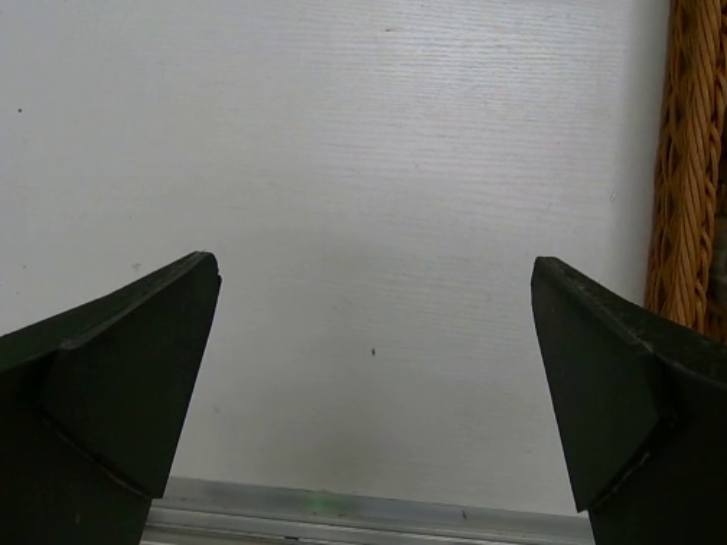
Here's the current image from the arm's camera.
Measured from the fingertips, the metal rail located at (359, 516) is twenty-eight centimetres away.
